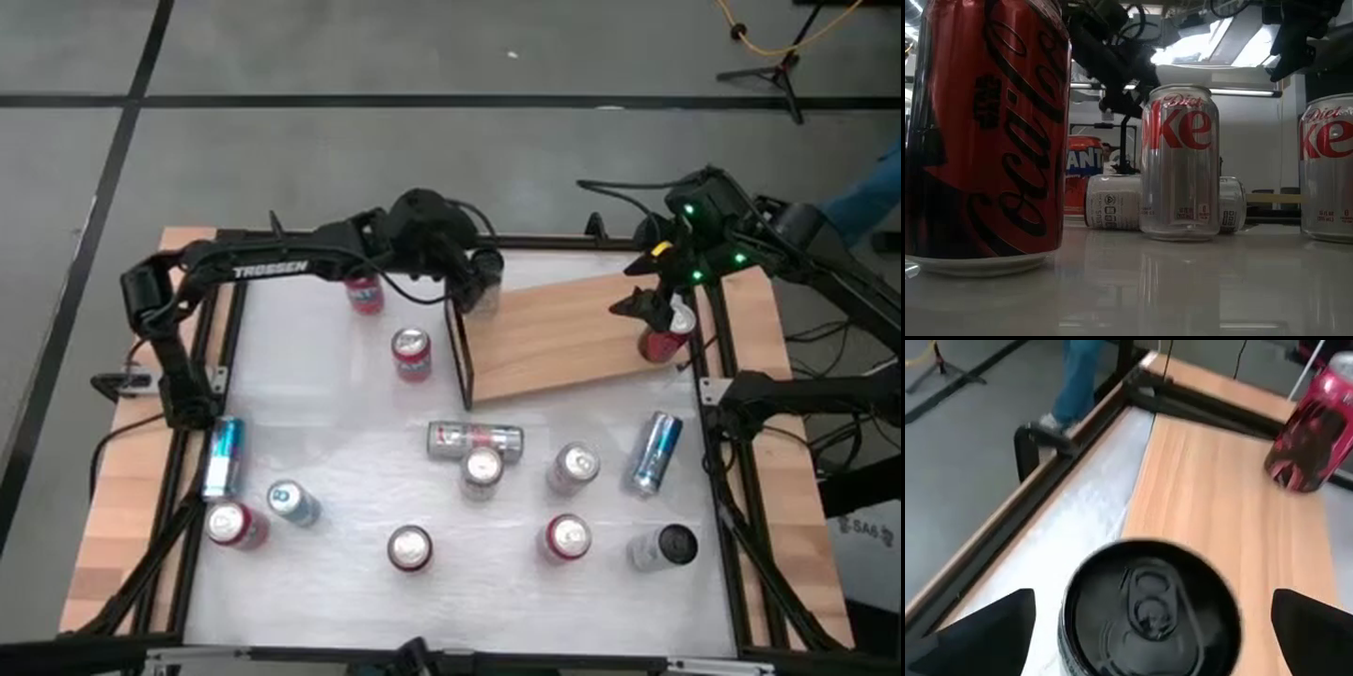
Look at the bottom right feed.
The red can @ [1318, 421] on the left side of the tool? no
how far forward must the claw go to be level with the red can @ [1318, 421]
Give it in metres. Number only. 0.235
